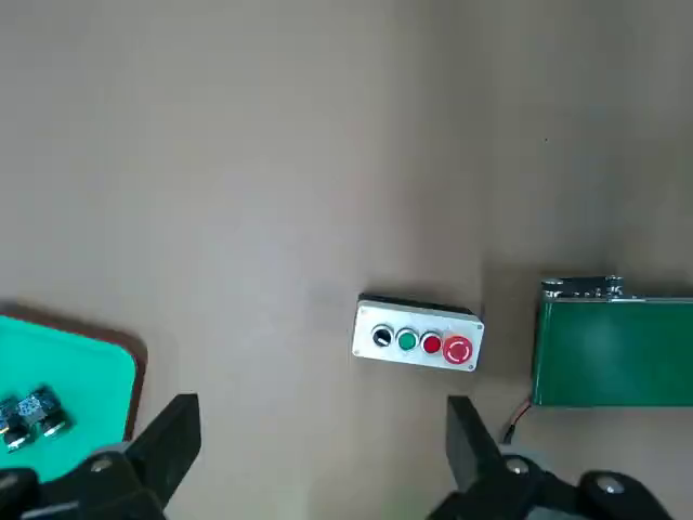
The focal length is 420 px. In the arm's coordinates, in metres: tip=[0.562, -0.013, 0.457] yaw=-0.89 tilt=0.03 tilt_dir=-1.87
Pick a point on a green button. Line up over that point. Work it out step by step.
Green button: pixel (407, 340)
Going straight down, the gripper lands at: (342, 252)
Gap right in the picture ≈ 0.087 m
Gap up in the picture ≈ -0.109 m
Picture right, in the arm's axes = (cos(yaw), sin(yaw)) = (cos(-0.89), sin(-0.89)) = (0.629, -0.777)
Picture up, in the arm's axes = (-sin(yaw), cos(yaw)) = (0.777, 0.629)
Move = gap right × picture right + gap up × picture up = 0.087 × (0.629, -0.777) + (-0.109) × (0.777, 0.629) = (-0.030, -0.136) m
New position = tip + move = (0.562, -0.013) + (-0.030, -0.136) = (0.532, -0.149) m
Distance to move = √((-0.030)² + (-0.136)²) = 0.139 m
Lined up before moving (within 0.02 m)? 0.139 ≥ 0.02, so no
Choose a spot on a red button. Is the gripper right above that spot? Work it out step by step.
Red button: pixel (458, 349)
Going straight down, the gripper lands at: (342, 252)
Gap right in the picture ≈ 0.152 m
Gap up in the picture ≈ -0.118 m
Picture right, in the arm's axes = (cos(yaw), sin(yaw)) = (cos(-0.89), sin(-0.89)) = (0.629, -0.777)
Picture up, in the arm's axes = (-sin(yaw), cos(yaw)) = (0.777, 0.629)
Move = gap right × picture right + gap up × picture up = 0.152 × (0.629, -0.777) + (-0.118) × (0.777, 0.629) = (0.004, -0.192) m
New position = tip + move = (0.562, -0.013) + (0.004, -0.192) = (0.566, -0.205) m
Distance to move = √(0.004² + (-0.192)²) = 0.192 m
Lined up (within 0.02 m)? 0.192 ≥ 0.02, so no
